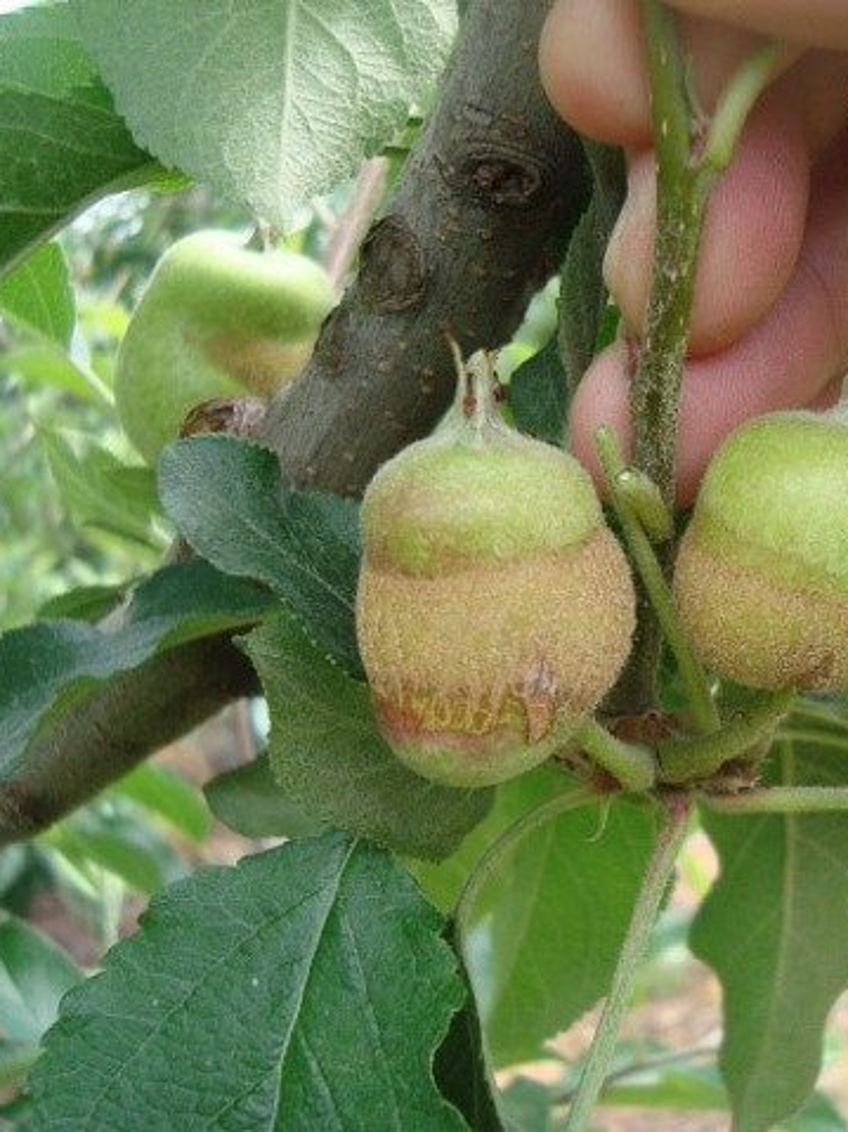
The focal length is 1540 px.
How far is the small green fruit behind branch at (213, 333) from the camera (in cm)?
20.0
